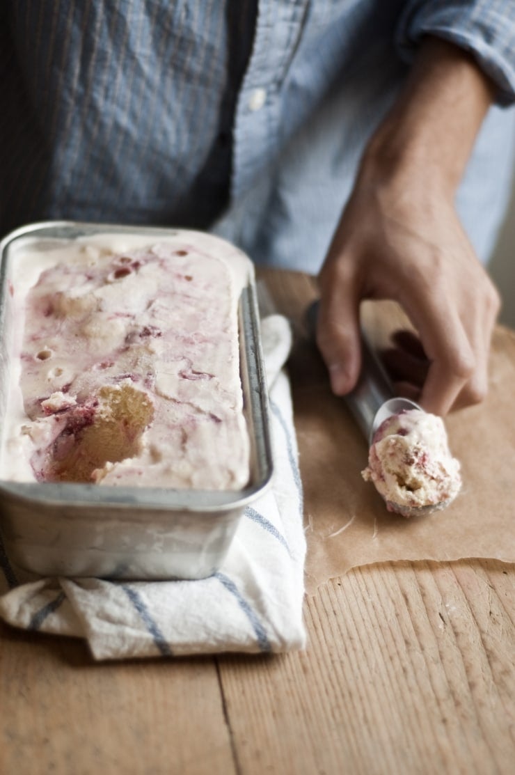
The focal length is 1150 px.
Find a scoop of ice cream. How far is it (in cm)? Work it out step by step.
Position in the image: (413, 463)
Endpoints: (399, 413), (425, 506)
Span in the image = sqrt((425 - 399)^2 + (506 - 413)^2) = 97 px
Actual span ≈ 4.9 cm
Depth = focal length * actual span / span in the image = 1150 * 4.9 / 97 = 58.1 cm
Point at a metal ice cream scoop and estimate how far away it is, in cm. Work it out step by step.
Position in the image: (373, 402)
Endpoints: (317, 302), (426, 513)
Span in the image = sqrt((426 - 317)^2 + (513 - 302)^2) = 237 px
Actual span ≈ 13.3 cm
Depth = focal length * actual span / span in the image = 1150 * 13.3 / 237 = 64.5 cm
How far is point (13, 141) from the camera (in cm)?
68.0
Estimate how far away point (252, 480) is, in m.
0.512
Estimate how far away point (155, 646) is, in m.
0.513
